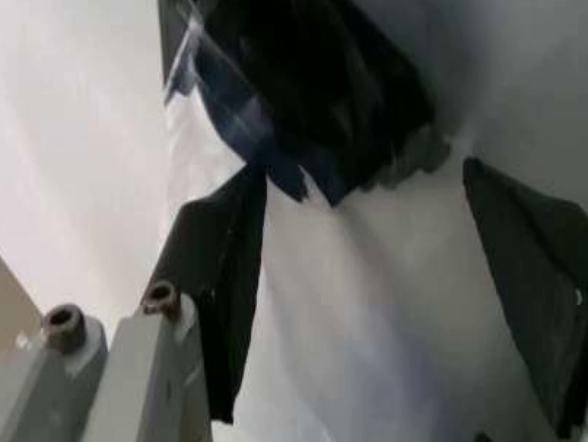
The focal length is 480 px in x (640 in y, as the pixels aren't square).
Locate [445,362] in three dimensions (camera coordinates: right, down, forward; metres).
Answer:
(0.059, 0.041, 0.181)

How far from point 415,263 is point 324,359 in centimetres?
9.2

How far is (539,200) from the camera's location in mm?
108

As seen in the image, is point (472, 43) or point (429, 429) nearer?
point (472, 43)

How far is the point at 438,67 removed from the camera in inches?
4.80

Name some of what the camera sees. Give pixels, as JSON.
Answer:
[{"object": "black knot", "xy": [277, 57]}]

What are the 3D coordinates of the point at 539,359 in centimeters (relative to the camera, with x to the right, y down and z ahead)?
(5.3, 2.2, 10.0)

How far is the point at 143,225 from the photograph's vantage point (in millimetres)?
335

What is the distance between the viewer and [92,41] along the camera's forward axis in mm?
261

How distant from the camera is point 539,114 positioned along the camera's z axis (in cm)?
10.7

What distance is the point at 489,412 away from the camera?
0.585 ft

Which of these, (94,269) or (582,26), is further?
(94,269)

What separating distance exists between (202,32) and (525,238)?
0.286ft

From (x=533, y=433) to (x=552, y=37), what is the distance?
0.12 meters

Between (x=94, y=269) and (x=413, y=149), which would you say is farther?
(x=94, y=269)

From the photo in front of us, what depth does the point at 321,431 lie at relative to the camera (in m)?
0.29

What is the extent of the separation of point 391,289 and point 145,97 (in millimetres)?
150

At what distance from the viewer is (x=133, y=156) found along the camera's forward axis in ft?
0.96
